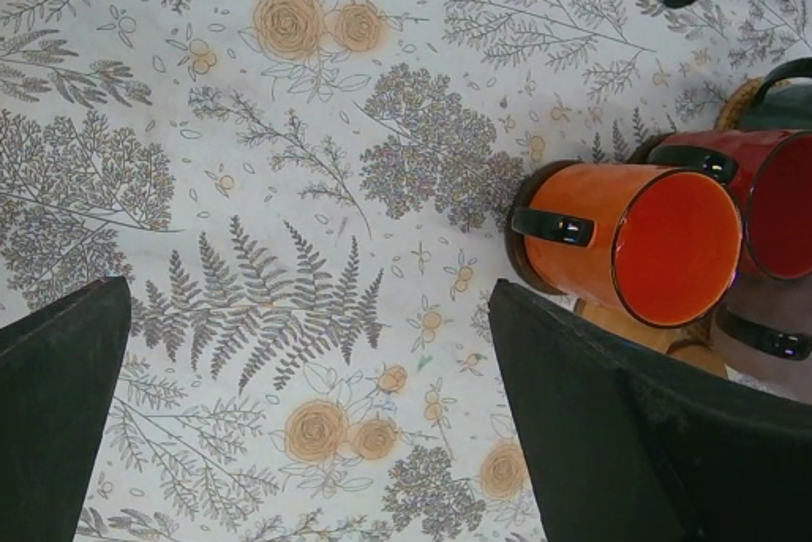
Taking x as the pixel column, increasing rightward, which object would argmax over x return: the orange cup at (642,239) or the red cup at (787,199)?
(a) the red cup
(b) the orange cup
(a) the red cup
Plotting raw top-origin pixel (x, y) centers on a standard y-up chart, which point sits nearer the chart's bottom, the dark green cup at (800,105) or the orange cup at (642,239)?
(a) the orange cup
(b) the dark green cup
(b) the dark green cup
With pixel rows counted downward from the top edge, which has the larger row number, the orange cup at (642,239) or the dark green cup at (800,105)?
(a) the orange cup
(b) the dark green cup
(a) the orange cup
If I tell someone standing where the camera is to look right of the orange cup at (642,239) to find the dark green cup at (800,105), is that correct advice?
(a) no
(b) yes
(b) yes
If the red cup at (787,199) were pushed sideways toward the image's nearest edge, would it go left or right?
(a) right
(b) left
(a) right
